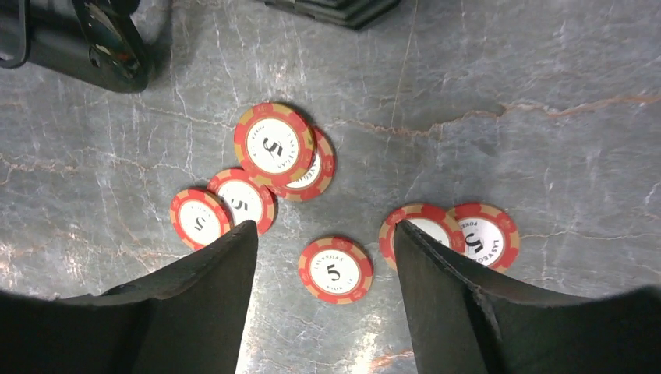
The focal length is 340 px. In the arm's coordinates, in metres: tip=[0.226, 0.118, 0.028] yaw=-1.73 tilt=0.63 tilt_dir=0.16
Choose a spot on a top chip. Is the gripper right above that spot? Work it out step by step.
Top chip: at (273, 139)
Going straight down, the gripper lands at: (335, 209)
Gap right in the picture ~ -0.029 m
Gap up in the picture ~ 0.035 m
Picture right, in the arm's axes = (cos(yaw), sin(yaw)) = (cos(-1.73), sin(-1.73)) = (-0.159, -0.987)
Picture up, in the arm's axes = (-sin(yaw), cos(yaw)) = (0.987, -0.159)
Move = gap right * picture right + gap up * picture up = -0.029 * (-0.159, -0.987) + 0.035 * (0.987, -0.159) = (0.039, 0.023) m
Goal = tip + move = (0.226, 0.118) + (0.039, 0.023) = (0.265, 0.141) m
Length of the move = sqrt(0.039**2 + 0.023**2) = 0.045 m
Lined up (within 0.02 m)? 0.045 >= 0.02, so no
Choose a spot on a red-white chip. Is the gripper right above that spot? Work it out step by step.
Red-white chip: at (198, 214)
Going straight down, the gripper lands at: (335, 209)
Gap right in the picture ~ -0.076 m
Gap up in the picture ~ -0.008 m
Picture right, in the arm's axes = (cos(yaw), sin(yaw)) = (cos(-1.73), sin(-1.73)) = (-0.159, -0.987)
Picture up, in the arm's axes = (-sin(yaw), cos(yaw)) = (0.987, -0.159)
Move = gap right * picture right + gap up * picture up = -0.076 * (-0.159, -0.987) + (-0.008) * (0.987, -0.159) = (0.004, 0.076) m
Goal = tip + move = (0.226, 0.118) + (0.004, 0.076) = (0.230, 0.194) m
Length of the move = sqrt(0.004**2 + 0.076**2) = 0.076 m
Lined up (within 0.02 m)? 0.076 >= 0.02, so no
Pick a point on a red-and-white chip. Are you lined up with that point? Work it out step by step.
Red-and-white chip: at (246, 196)
Going straight down, the gripper lands at: (335, 209)
Gap right in the picture ~ -0.047 m
Gap up in the picture ~ 0.004 m
Picture right, in the arm's axes = (cos(yaw), sin(yaw)) = (cos(-1.73), sin(-1.73)) = (-0.159, -0.987)
Picture up, in the arm's axes = (-sin(yaw), cos(yaw)) = (0.987, -0.159)
Move = gap right * picture right + gap up * picture up = -0.047 * (-0.159, -0.987) + 0.004 * (0.987, -0.159) = (0.011, 0.046) m
Goal = tip + move = (0.226, 0.118) + (0.011, 0.046) = (0.237, 0.164) m
Length of the move = sqrt(0.011**2 + 0.046**2) = 0.047 m
Lined up (within 0.02 m)? 0.047 >= 0.02, so no
